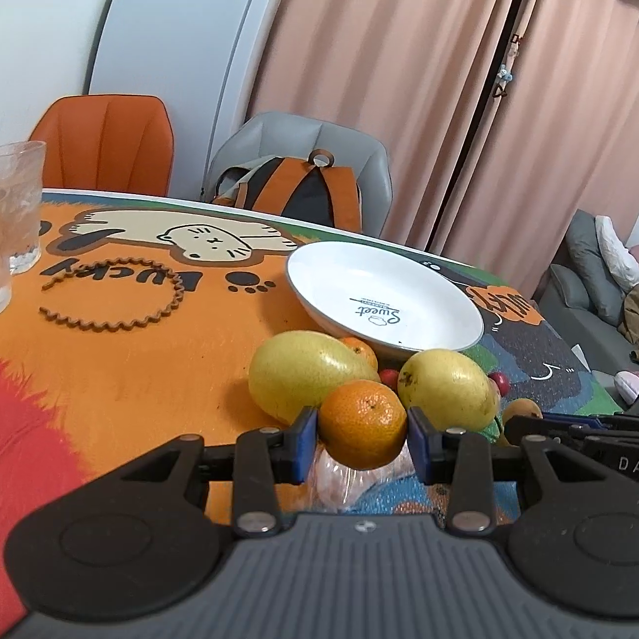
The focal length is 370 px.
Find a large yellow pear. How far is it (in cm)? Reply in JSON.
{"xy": [295, 369], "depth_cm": 20.5}
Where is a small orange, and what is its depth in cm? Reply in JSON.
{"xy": [361, 418], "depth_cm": 12.9}
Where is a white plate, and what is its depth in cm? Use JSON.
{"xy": [368, 294], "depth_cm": 41.1}
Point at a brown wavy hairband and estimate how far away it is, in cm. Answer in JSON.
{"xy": [73, 322], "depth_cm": 22.8}
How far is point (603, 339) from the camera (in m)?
1.593
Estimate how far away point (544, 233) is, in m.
1.897
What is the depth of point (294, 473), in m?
0.100
